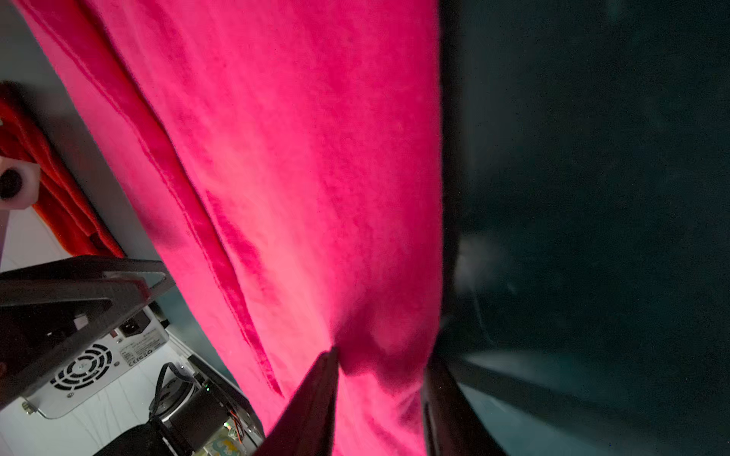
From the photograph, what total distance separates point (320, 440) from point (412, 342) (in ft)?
0.117

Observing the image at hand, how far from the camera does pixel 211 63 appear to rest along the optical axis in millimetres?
71

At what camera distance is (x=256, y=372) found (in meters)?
0.208

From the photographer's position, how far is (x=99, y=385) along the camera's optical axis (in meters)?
0.376

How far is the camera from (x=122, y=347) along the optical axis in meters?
0.393

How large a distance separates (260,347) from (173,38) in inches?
6.49

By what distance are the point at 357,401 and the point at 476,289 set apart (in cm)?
7.5

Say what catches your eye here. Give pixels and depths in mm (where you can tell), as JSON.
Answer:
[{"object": "deeper red t-shirt", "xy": [59, 197]}, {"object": "cloth", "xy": [295, 197], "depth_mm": 81}]

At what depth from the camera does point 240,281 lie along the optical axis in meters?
0.138

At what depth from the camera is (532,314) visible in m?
0.068

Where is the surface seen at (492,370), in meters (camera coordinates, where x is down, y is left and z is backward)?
(0.044, -0.041, -0.084)

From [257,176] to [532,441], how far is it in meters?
0.125

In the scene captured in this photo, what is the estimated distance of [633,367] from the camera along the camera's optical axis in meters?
0.060

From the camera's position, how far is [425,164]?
0.062m

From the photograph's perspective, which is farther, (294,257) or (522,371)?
(294,257)

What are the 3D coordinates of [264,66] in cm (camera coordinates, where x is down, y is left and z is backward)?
(-3.6, 2.5, -6.1)

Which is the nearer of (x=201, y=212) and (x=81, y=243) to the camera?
(x=201, y=212)
